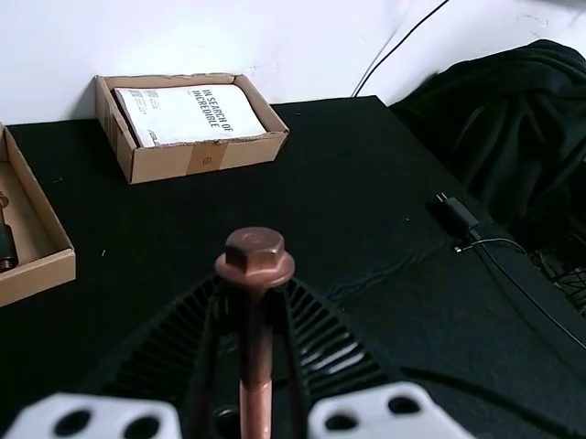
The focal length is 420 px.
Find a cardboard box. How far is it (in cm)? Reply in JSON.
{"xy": [181, 159], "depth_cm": 39.6}
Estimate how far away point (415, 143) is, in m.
0.634
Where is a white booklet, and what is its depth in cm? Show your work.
Location: (196, 113)
Edges: (127, 117), (254, 112)
Apparent size = √((254 − 127)² + (117 − 112)²) = 127 px
Actual size ≈ 13.4 cm
Depth = focal length × actual size / apparent size = 420 × 13.4 / 127 = 44.3 cm
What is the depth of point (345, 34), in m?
0.517
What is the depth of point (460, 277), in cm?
48.7
